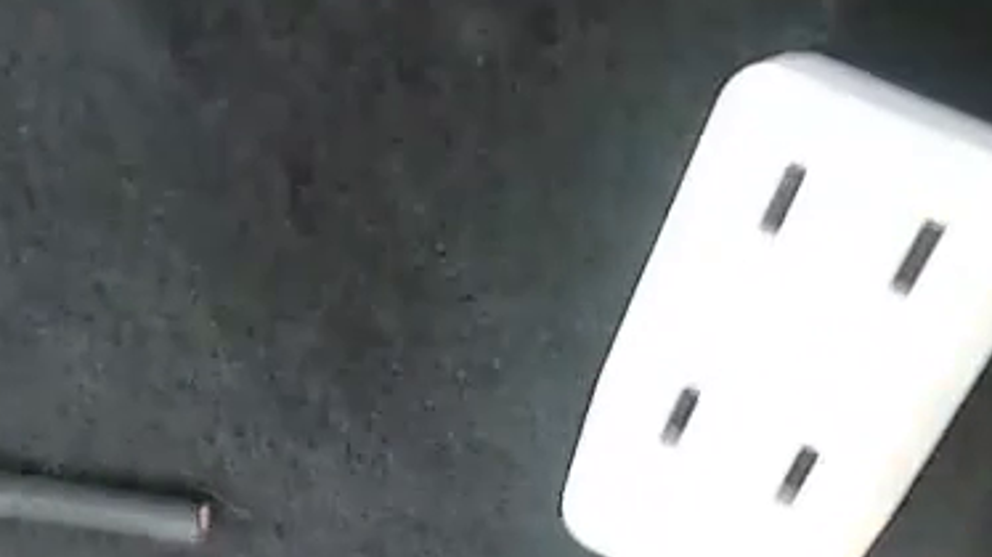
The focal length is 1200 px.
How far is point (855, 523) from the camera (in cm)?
12.4
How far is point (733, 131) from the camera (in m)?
0.117
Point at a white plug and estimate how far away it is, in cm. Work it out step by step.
Pixel: (855, 242)
Opposite edges: (636, 296), (943, 428)
Size in pixels = √((943 - 636)² + (428 - 296)²) = 334 px
Physical size ≈ 3.3 cm
Depth = focal length × physical size / size in pixels = 1200 × 3.3 / 334 = 11.9 cm
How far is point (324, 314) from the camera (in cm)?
16.4
